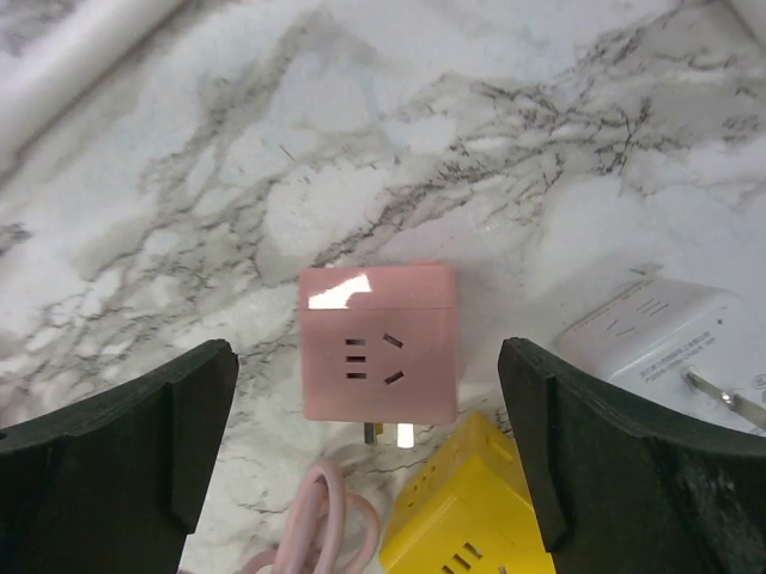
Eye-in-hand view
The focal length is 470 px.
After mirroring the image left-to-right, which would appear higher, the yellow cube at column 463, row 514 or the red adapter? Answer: the red adapter
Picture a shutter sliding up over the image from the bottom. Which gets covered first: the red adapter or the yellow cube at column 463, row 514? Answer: the yellow cube
